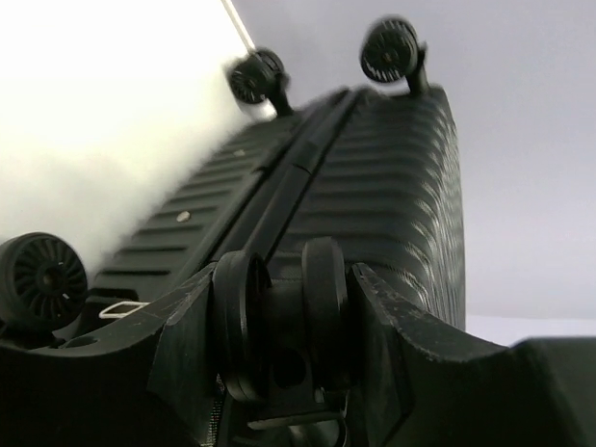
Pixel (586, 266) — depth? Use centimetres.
Depth: 70.4 cm.
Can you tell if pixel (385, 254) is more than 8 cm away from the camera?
Yes
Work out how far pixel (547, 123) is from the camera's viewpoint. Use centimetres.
I'd say 48.0 cm.
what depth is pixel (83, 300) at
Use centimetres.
Estimated at 20.5 cm.
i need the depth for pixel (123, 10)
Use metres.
Around 0.299 m.
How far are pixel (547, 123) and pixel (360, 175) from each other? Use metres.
approx 0.381 m
